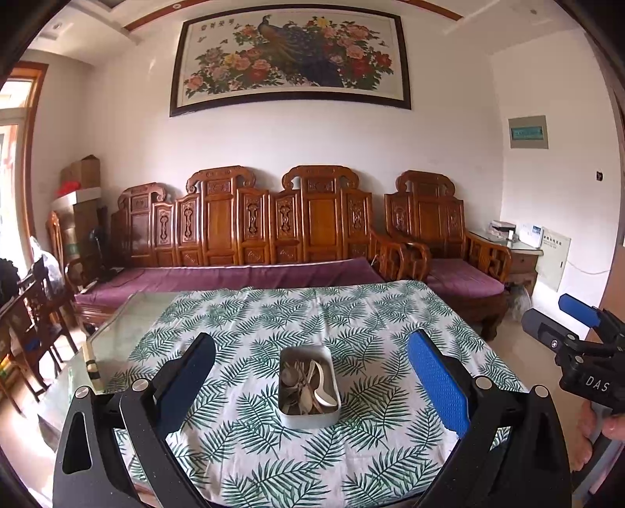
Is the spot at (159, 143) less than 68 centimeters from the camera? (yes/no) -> No
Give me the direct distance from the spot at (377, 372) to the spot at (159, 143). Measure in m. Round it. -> 1.98 meters
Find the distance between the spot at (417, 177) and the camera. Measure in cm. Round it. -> 157 centimeters
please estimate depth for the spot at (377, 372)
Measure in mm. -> 546 millimeters
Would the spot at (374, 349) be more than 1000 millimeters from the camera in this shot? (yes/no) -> No
